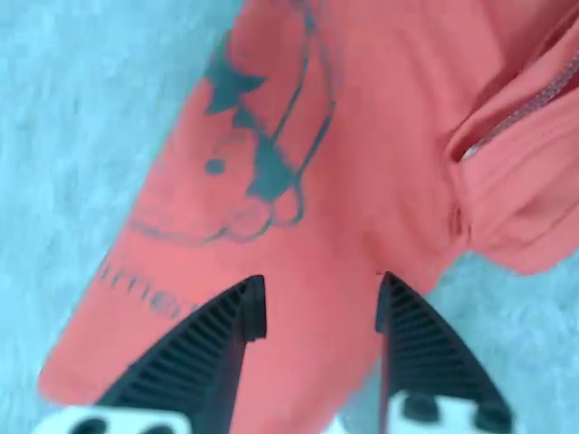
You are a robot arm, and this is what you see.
So is the spot at column 460, row 202 further from the camera than 8 centimetres, would you say? Return a boolean.

true

Give the 3D distance separating the spot at column 188, row 229 and the spot at column 57, row 100. No need to be exact. Write numbers in words.

ten centimetres

How far does the camera sit from the spot at column 348, row 122? No need to be exact. Write numbers in words.

twenty centimetres

Which of the spot at column 526, row 381 or the spot at column 393, row 420 is the shorter distance from the camera?

the spot at column 393, row 420

